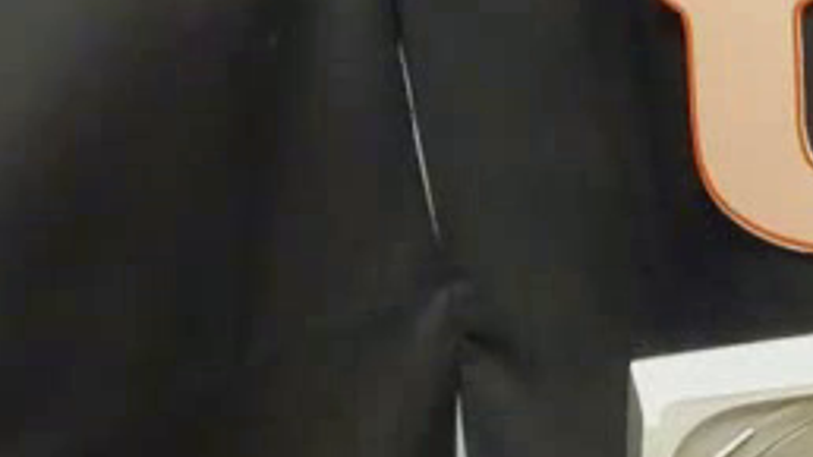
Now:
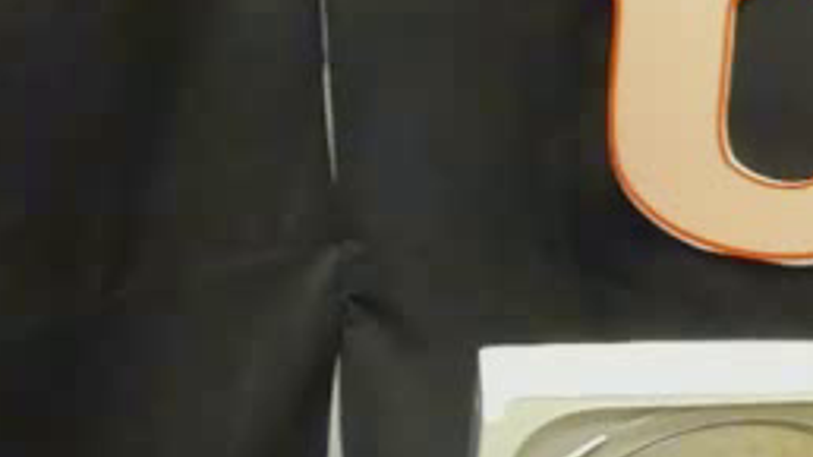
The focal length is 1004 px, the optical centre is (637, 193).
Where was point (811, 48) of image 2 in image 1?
out of view
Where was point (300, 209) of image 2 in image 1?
[410, 252]
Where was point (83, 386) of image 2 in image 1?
[231, 439]
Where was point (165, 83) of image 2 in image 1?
[269, 146]
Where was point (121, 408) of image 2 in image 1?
out of view
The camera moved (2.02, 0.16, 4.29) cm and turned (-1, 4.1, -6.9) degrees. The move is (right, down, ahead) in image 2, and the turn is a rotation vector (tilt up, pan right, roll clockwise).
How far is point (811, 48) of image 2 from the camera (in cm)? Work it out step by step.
Match in image 1: out of view, so can't triangulate
Depth by eye ≈ 82.7 cm
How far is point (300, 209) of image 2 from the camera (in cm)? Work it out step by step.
Match in image 1: (410, 252)
Lens distortion: too large to triangulate
Depth by eye ≈ 93.4 cm
